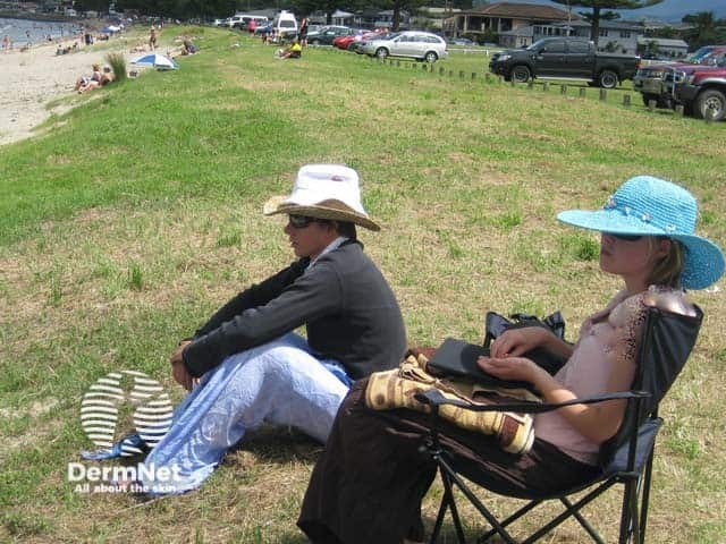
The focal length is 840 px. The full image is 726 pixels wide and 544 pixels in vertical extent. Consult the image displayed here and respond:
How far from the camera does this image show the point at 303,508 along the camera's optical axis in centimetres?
290

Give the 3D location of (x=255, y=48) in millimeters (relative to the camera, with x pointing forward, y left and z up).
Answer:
(39844, 5071, 10598)

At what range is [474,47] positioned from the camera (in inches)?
2815

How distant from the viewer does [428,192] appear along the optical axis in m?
8.73

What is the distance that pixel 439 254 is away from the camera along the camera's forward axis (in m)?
6.86

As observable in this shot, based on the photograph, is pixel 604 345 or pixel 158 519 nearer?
pixel 604 345

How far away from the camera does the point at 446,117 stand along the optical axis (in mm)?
14281

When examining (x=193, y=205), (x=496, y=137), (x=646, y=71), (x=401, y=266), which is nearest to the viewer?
(x=401, y=266)

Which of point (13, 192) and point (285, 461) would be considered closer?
point (285, 461)

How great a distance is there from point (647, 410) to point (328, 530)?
1.17m

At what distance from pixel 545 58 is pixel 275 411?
27.4 metres

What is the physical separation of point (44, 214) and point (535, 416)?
710 centimetres

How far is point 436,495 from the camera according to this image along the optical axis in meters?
3.55

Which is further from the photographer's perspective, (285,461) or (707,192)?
(707,192)

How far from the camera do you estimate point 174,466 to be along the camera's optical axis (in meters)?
3.53

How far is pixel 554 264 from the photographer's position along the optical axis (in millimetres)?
6715

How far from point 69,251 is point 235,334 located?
4243mm

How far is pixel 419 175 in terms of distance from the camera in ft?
31.1

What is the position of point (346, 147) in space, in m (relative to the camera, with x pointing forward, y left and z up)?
(11.20, 0.22, 1.65)

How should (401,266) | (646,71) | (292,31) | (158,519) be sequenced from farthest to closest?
(292,31) → (646,71) → (401,266) → (158,519)

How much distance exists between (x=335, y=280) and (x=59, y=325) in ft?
9.22

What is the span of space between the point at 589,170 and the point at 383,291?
7310 millimetres

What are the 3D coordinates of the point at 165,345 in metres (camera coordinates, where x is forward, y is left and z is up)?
(5.00, 1.18, -0.43)
